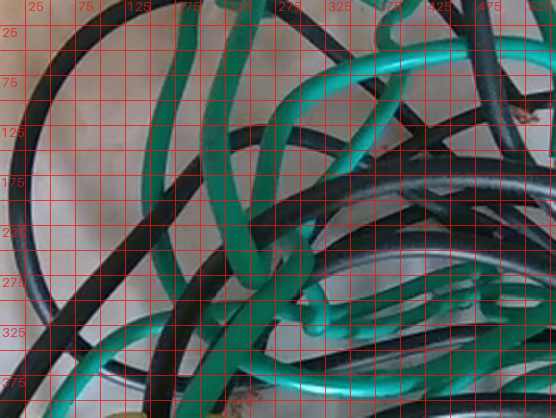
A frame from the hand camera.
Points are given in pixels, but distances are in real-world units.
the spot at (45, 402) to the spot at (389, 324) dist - 0.06 m
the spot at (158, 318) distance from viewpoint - 0.13 m
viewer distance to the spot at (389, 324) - 0.14 m
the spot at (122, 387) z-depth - 0.13 m
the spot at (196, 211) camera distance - 0.15 m
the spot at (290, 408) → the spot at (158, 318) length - 0.03 m
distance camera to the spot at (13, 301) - 0.13 m
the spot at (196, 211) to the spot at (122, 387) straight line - 0.03 m
